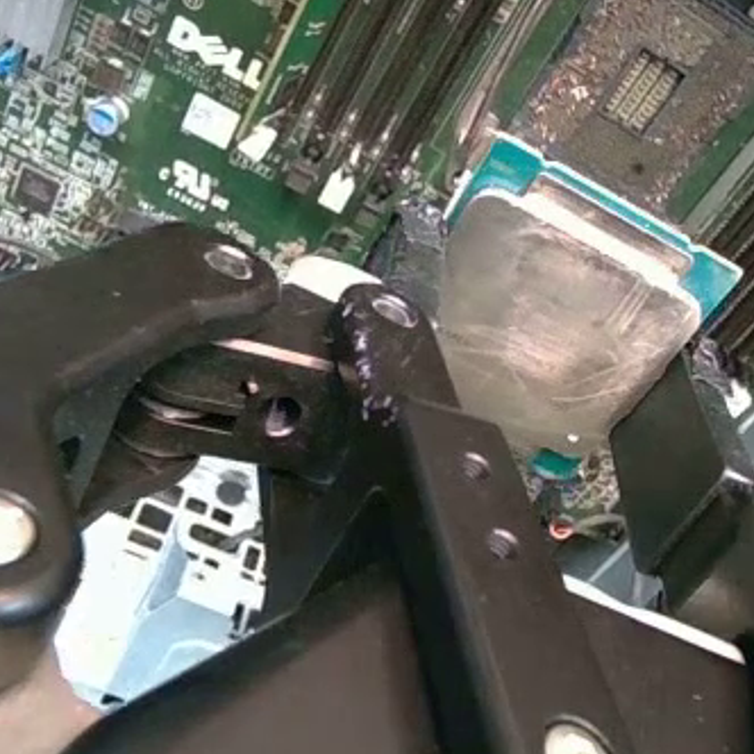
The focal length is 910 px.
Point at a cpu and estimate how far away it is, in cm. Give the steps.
Location: (559, 303)
Opposite edges: (446, 246), (657, 375)
Size in pixels = sqrt((657 - 446)^2 + (375 - 246)^2) = 247 px
Physical size ≈ 4.1 cm
Depth = focal length * physical size / size in pixels = 910 * 4.1 / 247 = 15.1 cm
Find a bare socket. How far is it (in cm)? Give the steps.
Location: (652, 60)
Opposite edges: (571, 36), (718, 131)
Size in pixels = sqrt((718 - 571)^2 + (131 - 36)^2) = 175 px
Physical size ≈ 4.7 cm
Depth = focal length * physical size / size in pixels = 910 * 4.7 / 175 = 24.4 cm
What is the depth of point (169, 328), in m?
0.089
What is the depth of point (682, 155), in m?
0.246
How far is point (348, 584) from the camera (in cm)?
7.7
